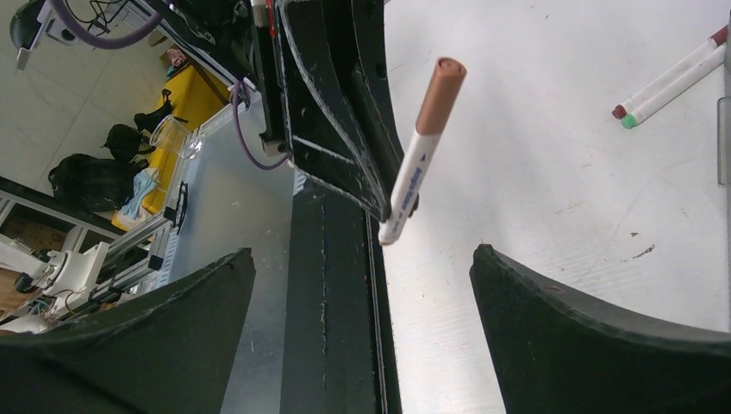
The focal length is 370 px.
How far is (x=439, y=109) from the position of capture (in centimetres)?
14.4

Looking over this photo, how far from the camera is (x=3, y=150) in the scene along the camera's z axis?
2.079m

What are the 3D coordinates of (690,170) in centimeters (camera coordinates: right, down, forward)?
(25.9, -3.2, 29.4)

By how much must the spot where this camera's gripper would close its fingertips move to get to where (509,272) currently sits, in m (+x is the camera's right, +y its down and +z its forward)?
(0.044, 0.001, -0.039)

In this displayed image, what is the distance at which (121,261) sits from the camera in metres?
0.897

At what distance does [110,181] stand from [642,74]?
2.649 m

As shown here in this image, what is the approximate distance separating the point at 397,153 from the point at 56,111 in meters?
2.937

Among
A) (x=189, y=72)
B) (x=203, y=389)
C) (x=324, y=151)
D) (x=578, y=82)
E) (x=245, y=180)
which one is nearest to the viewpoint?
(x=203, y=389)

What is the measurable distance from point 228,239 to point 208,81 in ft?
8.369

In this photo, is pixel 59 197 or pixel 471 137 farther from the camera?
pixel 59 197

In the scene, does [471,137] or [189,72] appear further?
[189,72]

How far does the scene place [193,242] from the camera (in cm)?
72.5

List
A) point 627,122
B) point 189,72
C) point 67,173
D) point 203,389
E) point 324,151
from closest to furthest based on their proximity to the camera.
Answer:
point 203,389, point 324,151, point 627,122, point 67,173, point 189,72

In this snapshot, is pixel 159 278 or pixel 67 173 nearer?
pixel 159 278

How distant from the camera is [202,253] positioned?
0.689 meters

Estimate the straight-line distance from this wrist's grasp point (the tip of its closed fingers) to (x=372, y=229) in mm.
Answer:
317

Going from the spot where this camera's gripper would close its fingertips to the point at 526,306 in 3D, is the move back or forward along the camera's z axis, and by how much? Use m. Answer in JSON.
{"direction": "back", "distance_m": 0.051}

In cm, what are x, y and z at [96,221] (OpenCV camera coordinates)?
(-170.8, 7.0, 233.8)

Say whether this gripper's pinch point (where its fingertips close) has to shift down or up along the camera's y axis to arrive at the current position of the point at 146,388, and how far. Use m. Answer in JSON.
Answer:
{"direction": "down", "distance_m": 0.019}

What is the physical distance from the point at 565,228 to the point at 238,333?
0.302 meters

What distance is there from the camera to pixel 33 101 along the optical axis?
222.1 cm

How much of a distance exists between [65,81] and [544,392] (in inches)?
124.45

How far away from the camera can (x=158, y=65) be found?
2.947m

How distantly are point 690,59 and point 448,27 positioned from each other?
323mm

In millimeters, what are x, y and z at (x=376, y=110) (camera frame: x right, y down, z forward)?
(6, -55, 206)

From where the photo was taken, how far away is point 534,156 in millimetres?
380

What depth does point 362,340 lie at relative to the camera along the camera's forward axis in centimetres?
40.0
